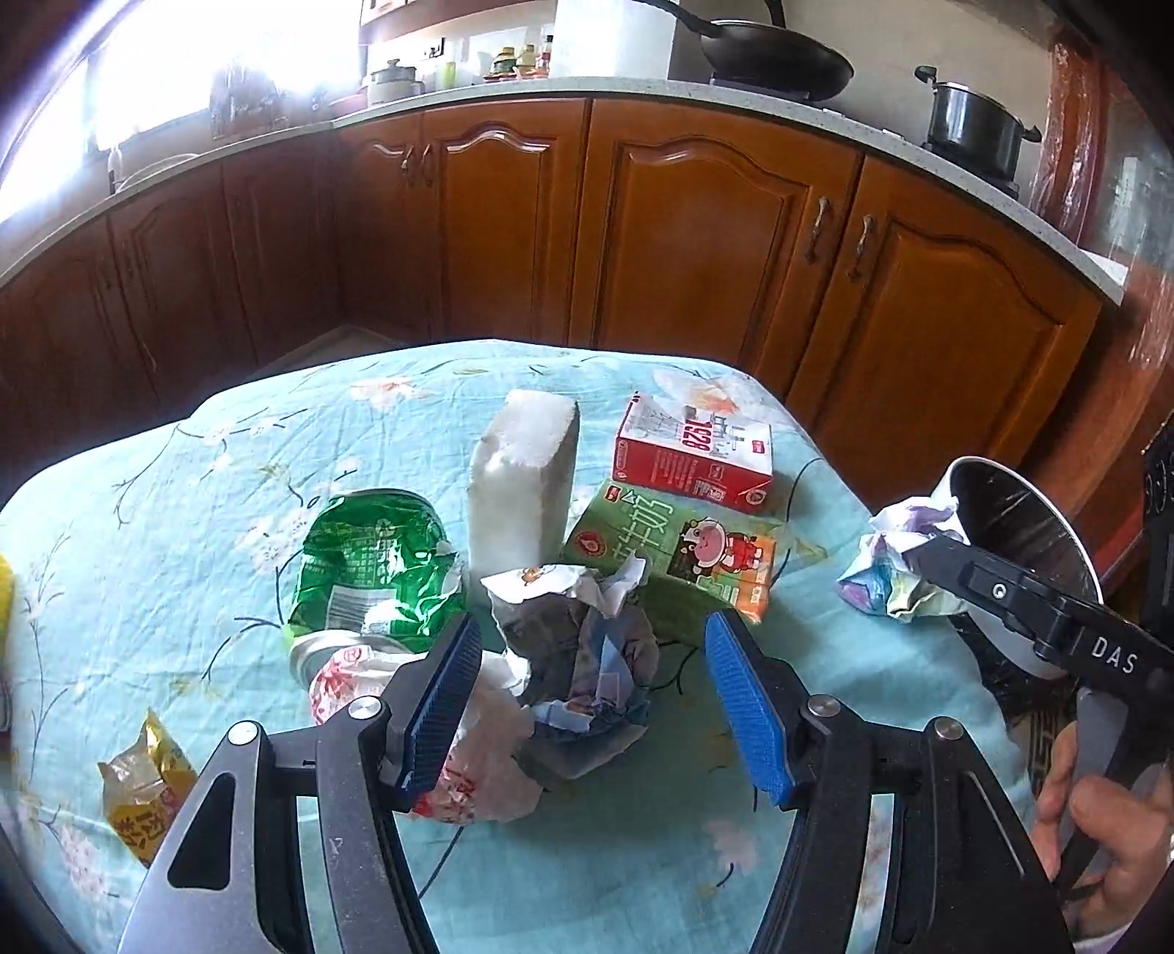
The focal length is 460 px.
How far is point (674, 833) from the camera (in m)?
0.129
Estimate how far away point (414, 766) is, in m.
0.065
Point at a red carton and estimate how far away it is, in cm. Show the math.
Pixel: (698, 456)
Opposite edges: (618, 432), (773, 472)
Apparent size = √((773 - 618)² + (472 - 432)²) = 160 px
Actual size ≈ 8.4 cm
Distance = focal length × actual size / apparent size = 460 × 8.4 / 160 = 24.1 cm
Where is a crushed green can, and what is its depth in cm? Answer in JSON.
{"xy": [374, 565], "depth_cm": 16.8}
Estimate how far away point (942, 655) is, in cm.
17.6
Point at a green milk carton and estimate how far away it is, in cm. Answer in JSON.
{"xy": [682, 551], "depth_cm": 18.8}
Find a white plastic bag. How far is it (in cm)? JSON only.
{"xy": [469, 764], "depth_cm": 10.4}
